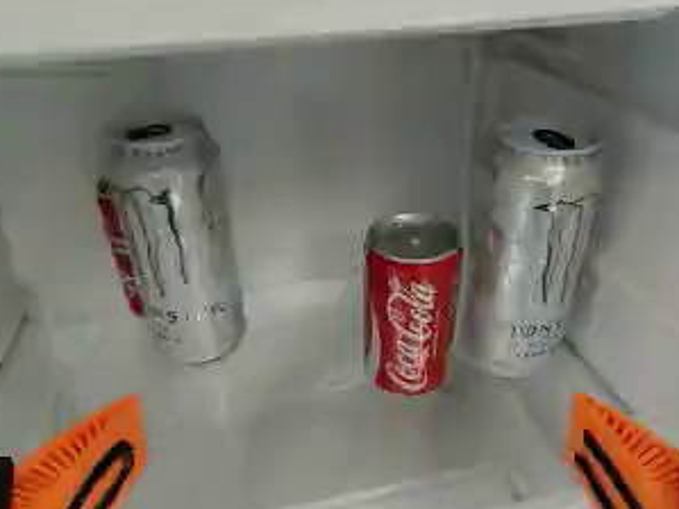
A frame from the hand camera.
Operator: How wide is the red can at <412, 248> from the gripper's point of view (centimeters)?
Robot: 5.1 centimeters
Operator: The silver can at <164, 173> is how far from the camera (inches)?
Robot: 11.6 inches
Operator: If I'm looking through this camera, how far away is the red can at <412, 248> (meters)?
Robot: 0.301 meters
